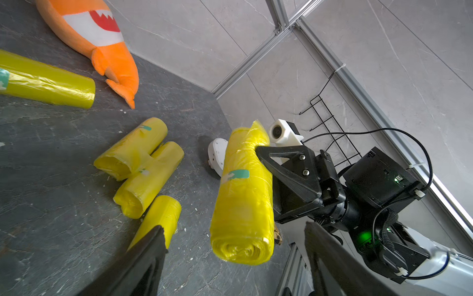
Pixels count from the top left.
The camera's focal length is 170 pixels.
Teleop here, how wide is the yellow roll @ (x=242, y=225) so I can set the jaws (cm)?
4.8 cm
